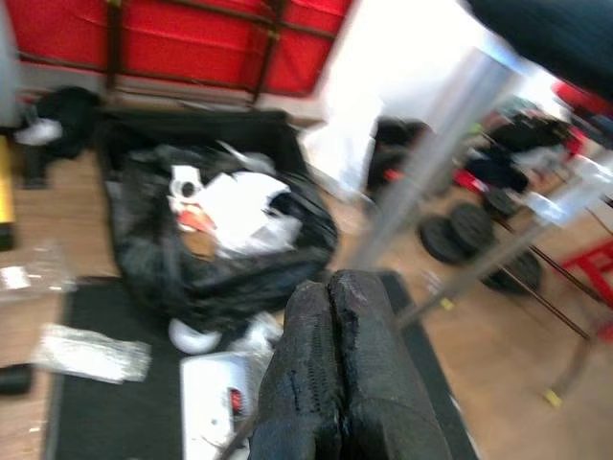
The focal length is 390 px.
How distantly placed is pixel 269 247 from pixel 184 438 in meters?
0.397

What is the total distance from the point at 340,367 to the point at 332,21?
3.724 feet

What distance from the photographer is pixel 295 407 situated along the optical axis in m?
0.062

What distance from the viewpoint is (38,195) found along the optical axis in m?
0.862

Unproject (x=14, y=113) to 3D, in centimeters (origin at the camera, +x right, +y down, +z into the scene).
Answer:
(-60.1, -23.4, 76.9)

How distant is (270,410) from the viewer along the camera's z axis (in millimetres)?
65

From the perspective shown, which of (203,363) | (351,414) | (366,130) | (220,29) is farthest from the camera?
(366,130)

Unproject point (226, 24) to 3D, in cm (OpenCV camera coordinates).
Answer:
(-21.2, -49.8, 93.2)

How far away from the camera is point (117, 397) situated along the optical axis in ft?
2.311

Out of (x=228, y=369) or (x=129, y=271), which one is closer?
(x=129, y=271)

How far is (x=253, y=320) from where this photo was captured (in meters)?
0.866

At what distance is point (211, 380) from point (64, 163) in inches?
24.73

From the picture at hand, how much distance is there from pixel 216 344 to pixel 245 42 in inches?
29.20

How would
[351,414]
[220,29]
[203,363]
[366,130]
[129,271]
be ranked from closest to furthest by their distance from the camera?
[351,414] < [129,271] < [203,363] < [220,29] < [366,130]

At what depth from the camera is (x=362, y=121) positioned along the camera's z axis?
1179mm

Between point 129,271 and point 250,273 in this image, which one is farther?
point 250,273

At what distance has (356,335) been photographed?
0.230 ft

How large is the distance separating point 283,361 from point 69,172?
1.037 metres

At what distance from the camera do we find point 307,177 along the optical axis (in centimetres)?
93.4

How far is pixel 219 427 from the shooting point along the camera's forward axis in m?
0.737

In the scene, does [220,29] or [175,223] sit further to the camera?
[220,29]

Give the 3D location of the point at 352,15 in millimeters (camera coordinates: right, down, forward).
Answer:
(106, -583, 1051)

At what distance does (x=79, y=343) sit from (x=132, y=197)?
0.291m
